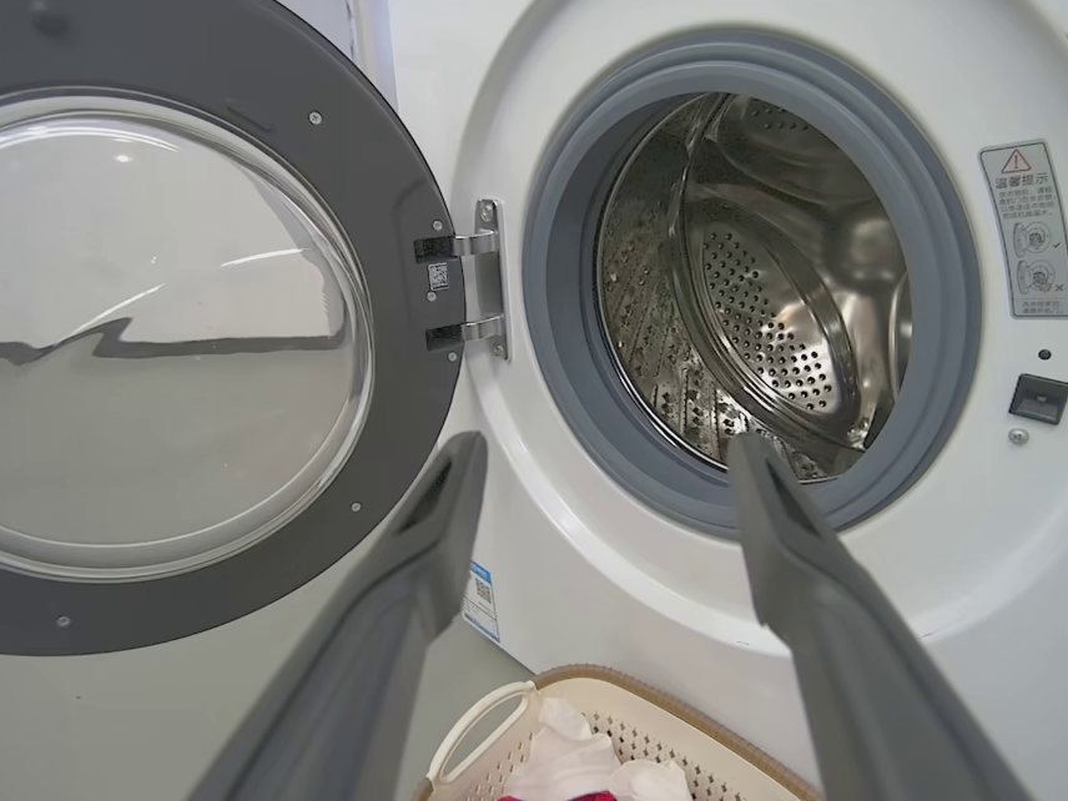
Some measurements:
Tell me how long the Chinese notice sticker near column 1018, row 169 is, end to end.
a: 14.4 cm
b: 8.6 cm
b
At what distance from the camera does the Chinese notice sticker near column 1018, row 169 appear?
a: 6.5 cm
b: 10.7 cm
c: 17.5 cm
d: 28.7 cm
d
